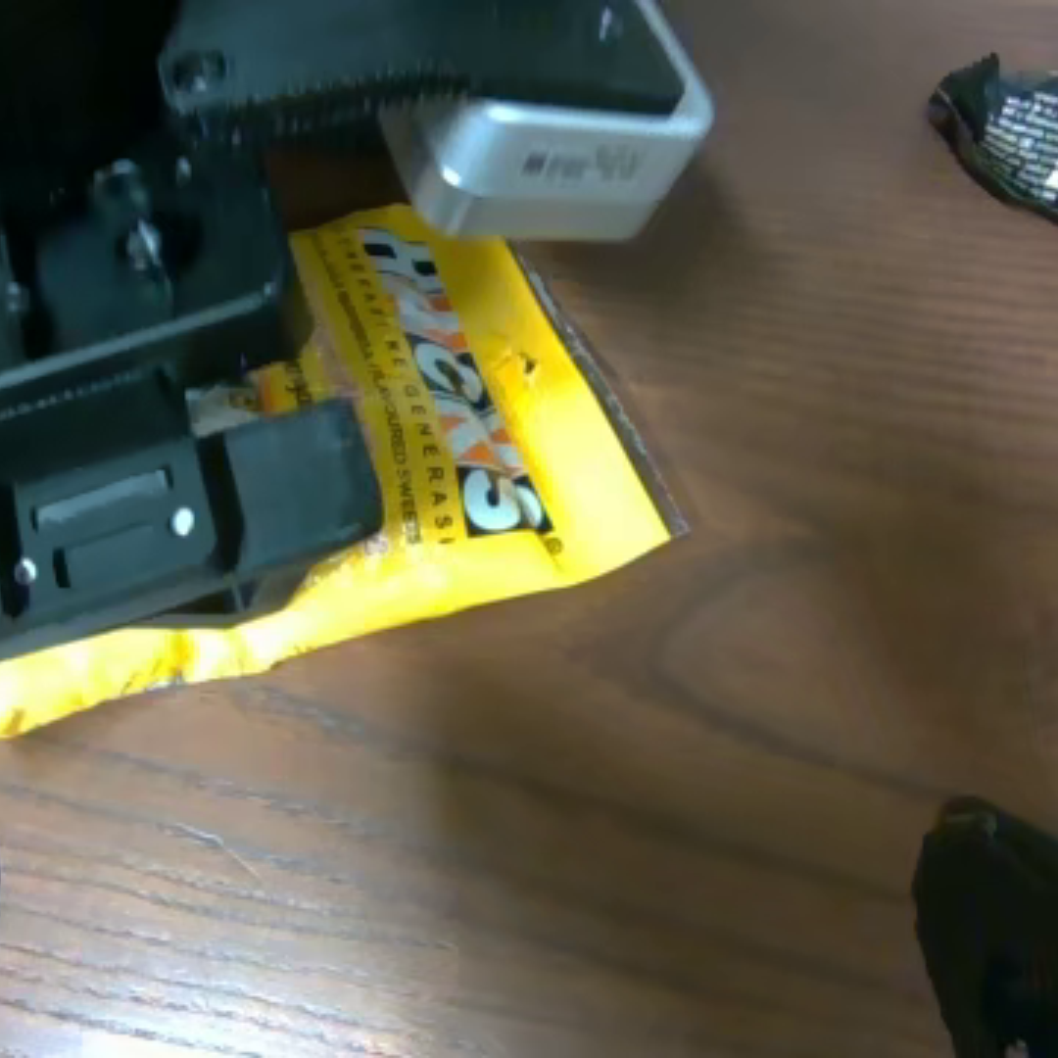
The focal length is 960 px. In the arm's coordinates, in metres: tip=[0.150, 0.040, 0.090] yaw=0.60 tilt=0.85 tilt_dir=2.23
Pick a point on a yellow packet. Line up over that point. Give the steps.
Yellow packet: pixel (527, 498)
Where the gripper would land: (482, 910)
Error right in the image ≈ 0.011 m
Error up in the image ≈ 0.076 m
Image right, in the arm's axes = (cos(yaw), sin(yaw)) = (cos(0.60), sin(0.60)) = (0.825, 0.565)
Image up, in the arm's axes = (-sin(yaw), cos(yaw)) = (-0.565, 0.825)
Move = error right * image right + error up * image up = 0.011 * (0.825, 0.565) + 0.076 * (-0.565, 0.825) = (-0.034, 0.069) m
New position = tip + move = (0.150, 0.040) + (-0.034, 0.069) = (0.116, 0.109) m
Length of the move = sqrt((-0.034)^2 + 0.069^2) = 0.077 m
Lined up to begin with (within 0.02 m)? 0.077 >= 0.02, so no
